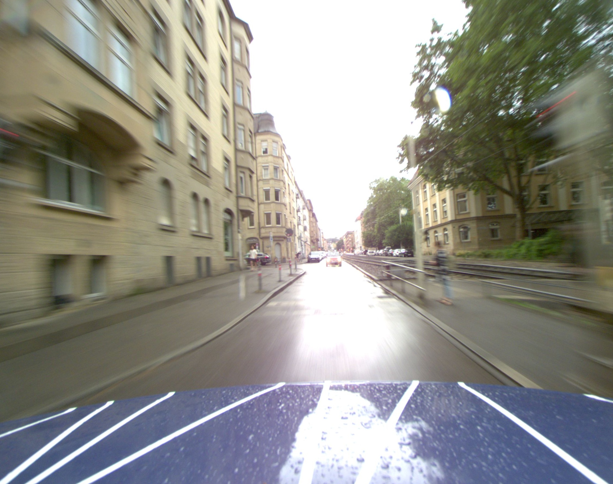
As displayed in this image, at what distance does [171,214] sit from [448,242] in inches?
1436

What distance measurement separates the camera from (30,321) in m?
5.96

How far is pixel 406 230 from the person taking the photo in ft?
178

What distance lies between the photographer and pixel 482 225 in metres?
31.2

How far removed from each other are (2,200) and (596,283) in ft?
21.6

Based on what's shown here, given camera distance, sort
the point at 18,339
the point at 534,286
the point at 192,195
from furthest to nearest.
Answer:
the point at 192,195 > the point at 534,286 > the point at 18,339

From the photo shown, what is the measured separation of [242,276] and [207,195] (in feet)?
16.3

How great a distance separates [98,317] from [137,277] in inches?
91.0

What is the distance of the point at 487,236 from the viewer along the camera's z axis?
31.0 m

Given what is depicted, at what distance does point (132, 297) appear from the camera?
876 centimetres

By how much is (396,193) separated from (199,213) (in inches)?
2456

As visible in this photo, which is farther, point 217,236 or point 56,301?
point 217,236

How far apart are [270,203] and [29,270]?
30.0 metres

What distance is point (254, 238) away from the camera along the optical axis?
36.1 m

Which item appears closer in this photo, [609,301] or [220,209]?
[609,301]

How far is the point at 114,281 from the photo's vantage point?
813 cm

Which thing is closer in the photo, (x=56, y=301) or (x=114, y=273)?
(x=56, y=301)

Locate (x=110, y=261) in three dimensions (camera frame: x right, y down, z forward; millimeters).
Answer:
(-5694, 594, 8159)

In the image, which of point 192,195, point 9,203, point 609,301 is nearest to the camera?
point 609,301

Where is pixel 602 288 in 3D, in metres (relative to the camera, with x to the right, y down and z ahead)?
(2.84, 0.44, 2.23)

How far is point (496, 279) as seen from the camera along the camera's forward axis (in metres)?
13.7

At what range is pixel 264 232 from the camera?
3542 centimetres

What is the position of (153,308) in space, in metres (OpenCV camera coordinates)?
(-4.40, 1.93, 7.91)
